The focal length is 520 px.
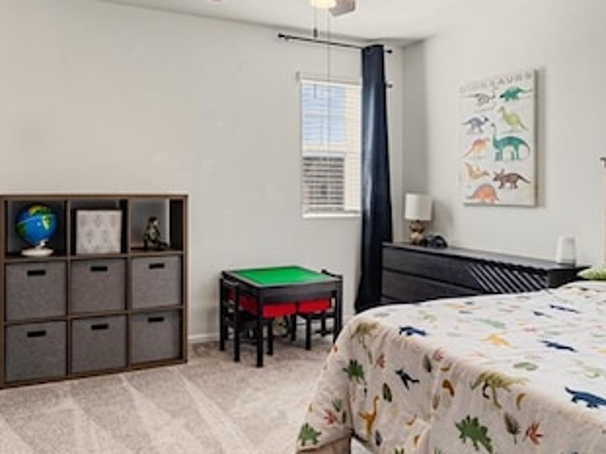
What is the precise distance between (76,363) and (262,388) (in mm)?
1209

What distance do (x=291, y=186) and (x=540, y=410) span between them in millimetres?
3236

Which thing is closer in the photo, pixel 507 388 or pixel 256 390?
pixel 507 388

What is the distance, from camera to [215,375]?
344cm

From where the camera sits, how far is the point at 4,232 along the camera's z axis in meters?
3.00

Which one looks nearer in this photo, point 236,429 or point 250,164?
point 236,429

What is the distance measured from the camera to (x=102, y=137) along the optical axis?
12.0 ft

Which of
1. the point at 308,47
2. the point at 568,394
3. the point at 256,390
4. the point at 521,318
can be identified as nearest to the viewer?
the point at 568,394

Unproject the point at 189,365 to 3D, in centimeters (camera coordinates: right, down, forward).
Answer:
(-81, 95, 360)

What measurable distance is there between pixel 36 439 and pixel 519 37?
408 centimetres

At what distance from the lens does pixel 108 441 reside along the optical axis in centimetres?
248

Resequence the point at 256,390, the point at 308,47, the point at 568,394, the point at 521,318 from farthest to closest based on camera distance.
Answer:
the point at 308,47, the point at 256,390, the point at 521,318, the point at 568,394

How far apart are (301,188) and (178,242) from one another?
4.32ft

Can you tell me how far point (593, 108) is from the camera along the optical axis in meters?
3.57

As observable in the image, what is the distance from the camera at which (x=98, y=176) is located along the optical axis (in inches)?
144

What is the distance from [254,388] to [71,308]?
1278 millimetres

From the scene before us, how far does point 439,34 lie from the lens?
4.68 metres

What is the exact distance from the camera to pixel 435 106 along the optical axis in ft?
15.6

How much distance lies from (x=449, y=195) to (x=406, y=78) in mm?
1237

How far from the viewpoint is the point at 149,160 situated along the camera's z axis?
12.6 feet

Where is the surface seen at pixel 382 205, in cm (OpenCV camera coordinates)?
(68, -21, 480)

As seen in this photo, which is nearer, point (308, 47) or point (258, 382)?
point (258, 382)

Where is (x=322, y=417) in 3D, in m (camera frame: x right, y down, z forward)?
(0.06, 0.76, 2.17)
